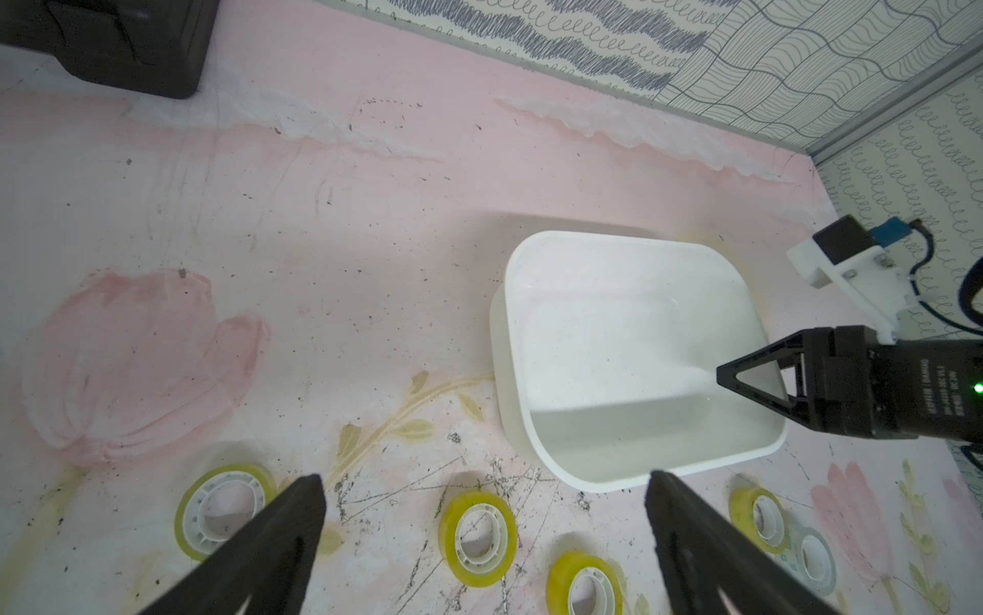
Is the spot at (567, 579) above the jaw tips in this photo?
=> No.
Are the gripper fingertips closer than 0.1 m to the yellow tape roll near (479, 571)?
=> No.
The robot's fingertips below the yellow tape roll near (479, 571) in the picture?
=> No.
